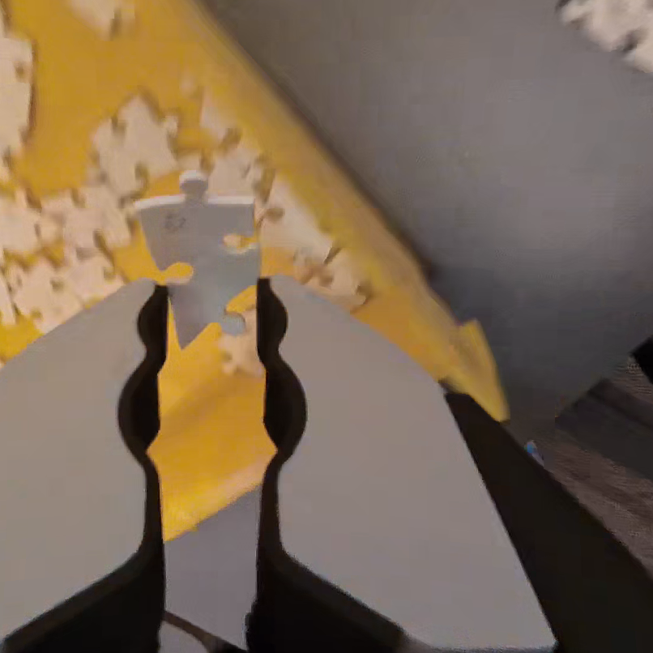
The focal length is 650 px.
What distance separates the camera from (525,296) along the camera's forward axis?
26.0cm

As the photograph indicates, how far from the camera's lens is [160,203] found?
0.118 meters

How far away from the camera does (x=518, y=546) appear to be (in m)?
0.076

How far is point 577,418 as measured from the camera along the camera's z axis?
110.9 centimetres

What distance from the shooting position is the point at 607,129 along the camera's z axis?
9.06 inches

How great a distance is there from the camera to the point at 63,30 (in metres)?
0.211

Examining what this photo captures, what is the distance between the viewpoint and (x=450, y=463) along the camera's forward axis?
3.40 inches
